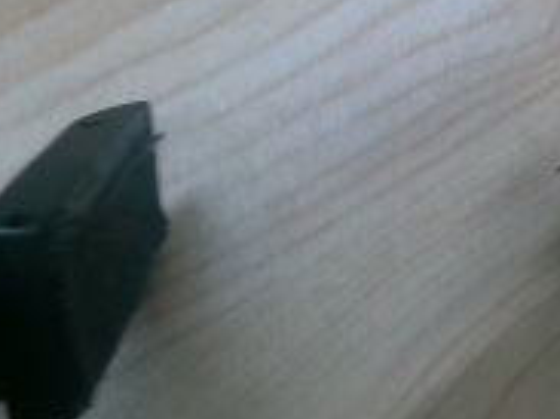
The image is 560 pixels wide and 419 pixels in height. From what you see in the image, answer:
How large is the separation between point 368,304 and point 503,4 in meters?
0.061

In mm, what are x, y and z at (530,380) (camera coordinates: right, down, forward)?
(36, 25, 96)

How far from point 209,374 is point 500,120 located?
0.204ft

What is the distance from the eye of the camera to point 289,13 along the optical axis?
12.0 cm

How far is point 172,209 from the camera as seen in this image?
10.9 centimetres

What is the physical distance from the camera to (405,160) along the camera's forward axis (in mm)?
109

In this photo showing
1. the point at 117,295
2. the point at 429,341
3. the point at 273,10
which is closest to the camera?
the point at 117,295

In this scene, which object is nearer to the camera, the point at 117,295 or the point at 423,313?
the point at 117,295

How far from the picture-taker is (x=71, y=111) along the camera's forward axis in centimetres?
11.7

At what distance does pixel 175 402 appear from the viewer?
3.90 inches

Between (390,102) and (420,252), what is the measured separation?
2.7cm

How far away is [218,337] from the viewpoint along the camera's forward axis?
10.1cm

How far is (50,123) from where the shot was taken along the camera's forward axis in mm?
116

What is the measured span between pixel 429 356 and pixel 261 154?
0.137ft

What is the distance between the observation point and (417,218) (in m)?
0.105

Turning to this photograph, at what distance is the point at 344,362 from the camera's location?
3.89 inches

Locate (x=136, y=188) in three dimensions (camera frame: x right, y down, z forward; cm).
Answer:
(-1.7, -0.3, 8.3)

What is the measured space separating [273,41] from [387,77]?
0.85 inches

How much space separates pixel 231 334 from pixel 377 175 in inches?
1.34

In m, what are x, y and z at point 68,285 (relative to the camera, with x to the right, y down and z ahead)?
(-0.020, 0.007, 0.067)

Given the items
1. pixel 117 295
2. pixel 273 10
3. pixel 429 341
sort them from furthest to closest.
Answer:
1. pixel 273 10
2. pixel 429 341
3. pixel 117 295

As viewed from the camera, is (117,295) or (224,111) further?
(224,111)
